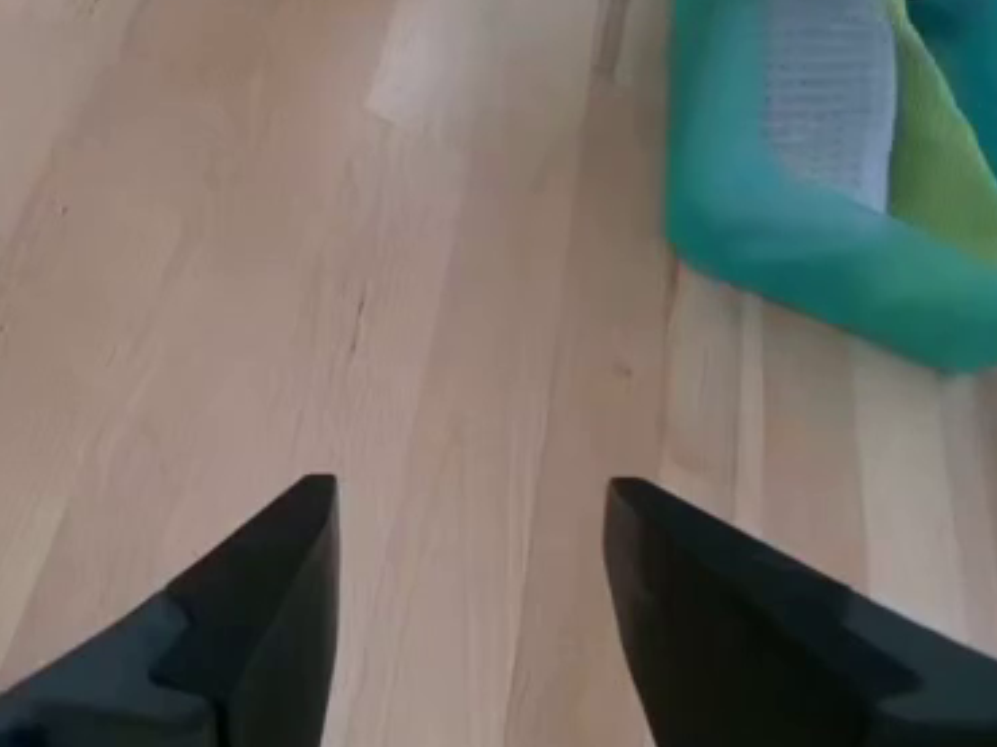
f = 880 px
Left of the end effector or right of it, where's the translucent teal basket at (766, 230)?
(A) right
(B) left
A
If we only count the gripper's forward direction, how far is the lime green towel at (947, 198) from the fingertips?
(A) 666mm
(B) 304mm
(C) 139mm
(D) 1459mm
B
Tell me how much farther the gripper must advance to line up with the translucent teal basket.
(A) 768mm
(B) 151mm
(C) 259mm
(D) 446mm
C
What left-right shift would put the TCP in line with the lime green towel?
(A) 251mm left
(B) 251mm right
B
